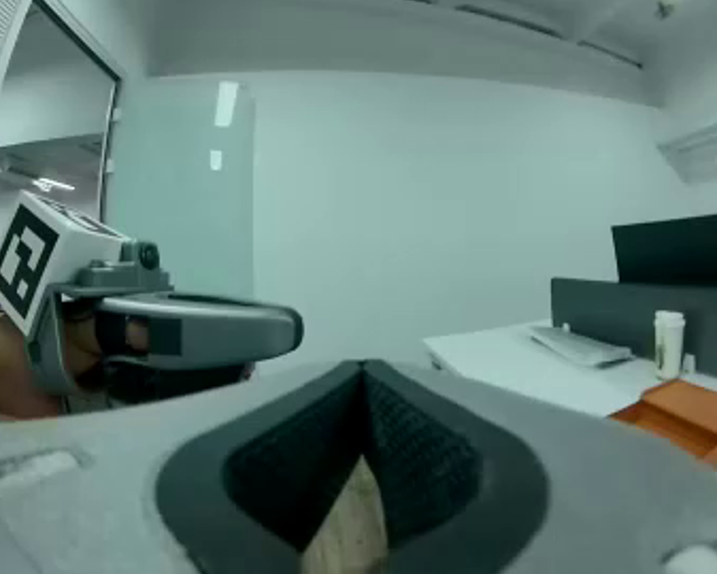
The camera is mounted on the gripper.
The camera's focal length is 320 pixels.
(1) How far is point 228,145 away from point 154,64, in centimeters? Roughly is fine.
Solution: Roughly 102 centimeters in a straight line.
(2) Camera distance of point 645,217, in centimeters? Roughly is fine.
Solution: Approximately 245 centimeters.
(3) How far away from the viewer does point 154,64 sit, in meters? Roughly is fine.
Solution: The camera is 1.83 meters from point 154,64.
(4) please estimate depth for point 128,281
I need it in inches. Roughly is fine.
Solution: Maybe 7 inches.
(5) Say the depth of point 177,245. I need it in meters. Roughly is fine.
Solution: It's 1.93 meters away.
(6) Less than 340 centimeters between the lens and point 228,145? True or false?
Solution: true
